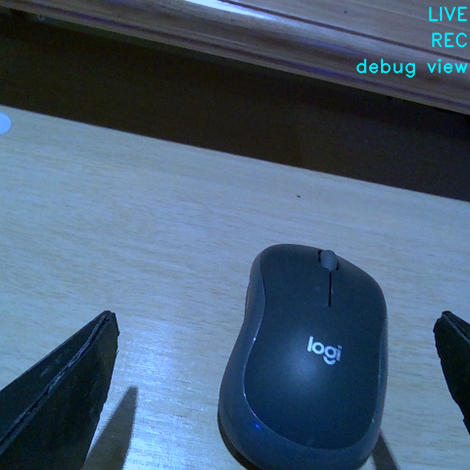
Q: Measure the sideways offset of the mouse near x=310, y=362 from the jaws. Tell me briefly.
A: Close to 1.4 centimetres right.
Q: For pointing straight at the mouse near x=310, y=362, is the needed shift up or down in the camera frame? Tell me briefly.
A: Direction: down.
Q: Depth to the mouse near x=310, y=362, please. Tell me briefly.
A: 12.3 centimetres from the camera.
